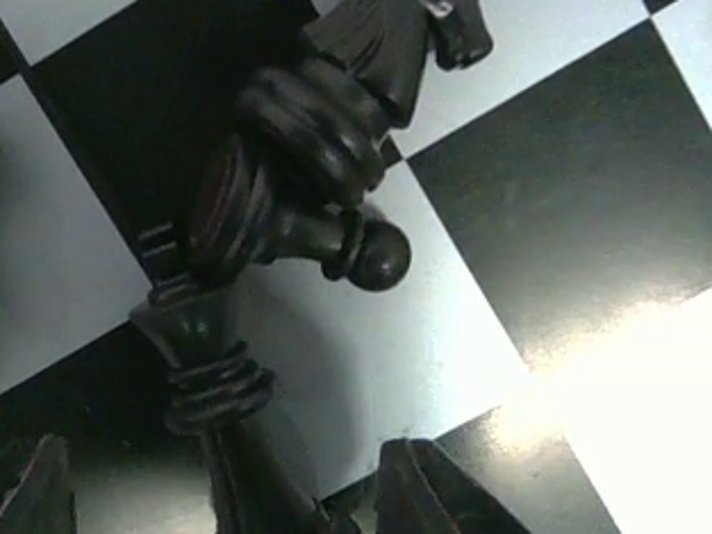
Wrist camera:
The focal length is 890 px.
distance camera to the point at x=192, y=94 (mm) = 100
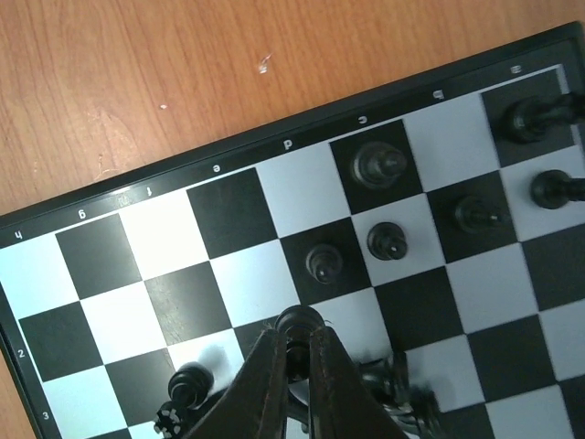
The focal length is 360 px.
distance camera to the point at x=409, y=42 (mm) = 157
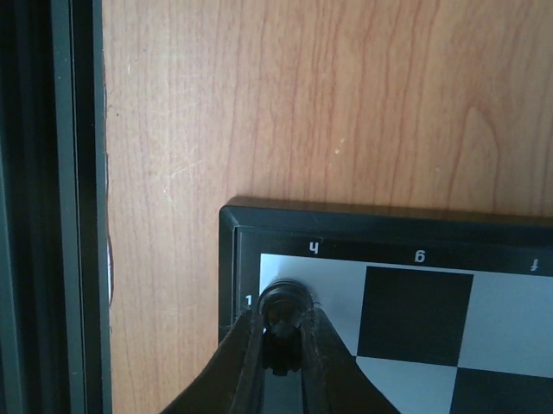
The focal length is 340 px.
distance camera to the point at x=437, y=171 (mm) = 111
